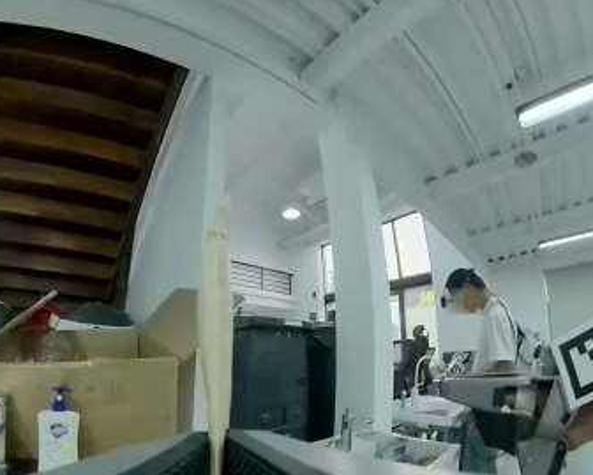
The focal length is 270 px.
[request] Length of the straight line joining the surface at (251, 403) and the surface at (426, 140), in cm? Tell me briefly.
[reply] From the surface at (251, 403) to the surface at (426, 140) it is 257.3 cm.
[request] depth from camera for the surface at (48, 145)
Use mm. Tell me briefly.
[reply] Seen from the camera, the surface at (48, 145) lies at a depth of 1225 mm.
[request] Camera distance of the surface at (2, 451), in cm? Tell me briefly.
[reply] From where the picture was taken, the surface at (2, 451) is about 19.9 cm away.
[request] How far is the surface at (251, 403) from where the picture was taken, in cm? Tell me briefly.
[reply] Measured from the camera, the surface at (251, 403) is 102.1 cm away.
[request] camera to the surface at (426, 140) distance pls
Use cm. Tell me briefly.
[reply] The surface at (426, 140) is at a depth of 249.6 cm.
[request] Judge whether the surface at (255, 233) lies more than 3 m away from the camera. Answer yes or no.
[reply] Yes.
